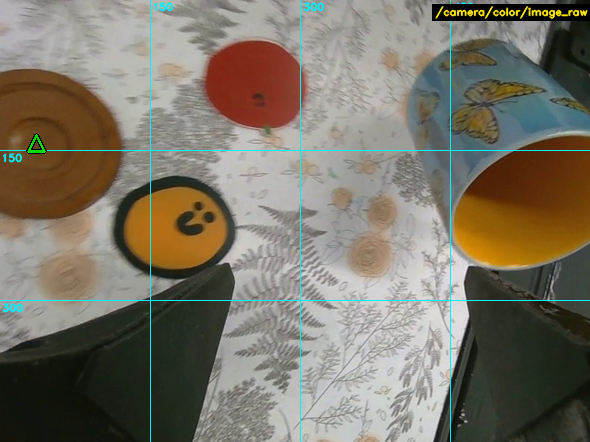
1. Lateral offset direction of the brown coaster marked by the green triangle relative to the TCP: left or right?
Left.
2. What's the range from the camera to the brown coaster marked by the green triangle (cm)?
28.7 cm.
